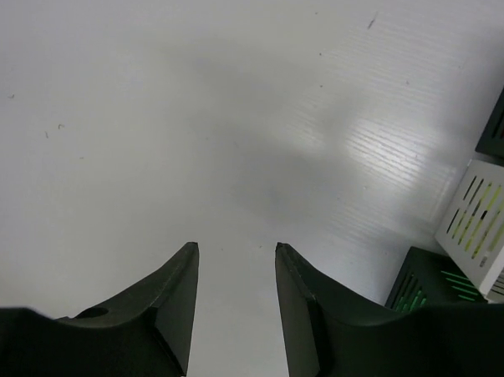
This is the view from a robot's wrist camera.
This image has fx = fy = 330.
- How far in front of the end effector tip, along its axis, is the black slatted bin at column 430, row 278?
A) 0.021 metres
B) 0.032 metres
C) 0.014 metres
- B) 0.032 metres
- Side offset from my fingertips to the black slatted bin at column 430, row 278?
A) 0.142 metres to the left
B) 0.142 metres to the right
- B) 0.142 metres to the right
